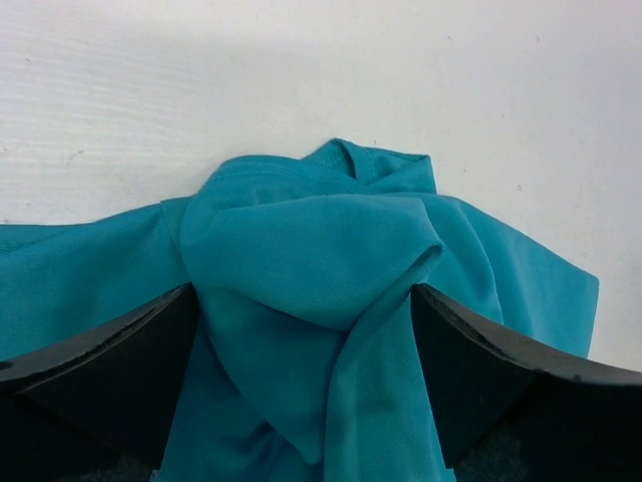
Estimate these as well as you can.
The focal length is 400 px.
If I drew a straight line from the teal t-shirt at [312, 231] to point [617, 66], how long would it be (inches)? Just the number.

15.1

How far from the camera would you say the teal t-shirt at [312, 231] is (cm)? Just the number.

15.1

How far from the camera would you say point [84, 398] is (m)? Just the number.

0.077

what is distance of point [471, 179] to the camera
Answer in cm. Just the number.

26.4

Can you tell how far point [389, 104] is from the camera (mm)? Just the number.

240

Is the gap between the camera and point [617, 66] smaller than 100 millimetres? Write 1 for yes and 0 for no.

0

